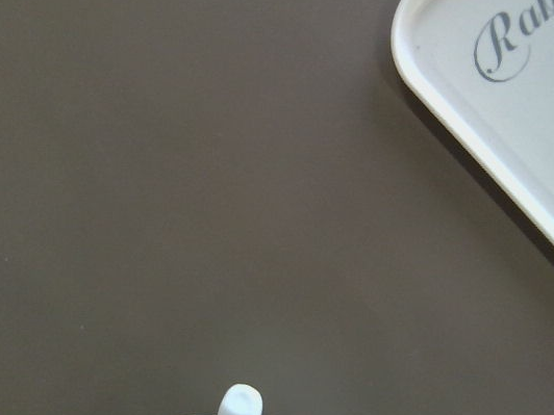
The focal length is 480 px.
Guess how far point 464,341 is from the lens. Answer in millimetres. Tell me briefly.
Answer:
Looks like 232 millimetres.
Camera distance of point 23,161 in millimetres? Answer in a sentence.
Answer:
The camera is 289 millimetres from point 23,161.
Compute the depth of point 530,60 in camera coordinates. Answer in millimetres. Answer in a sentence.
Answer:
I'd say 218 millimetres.
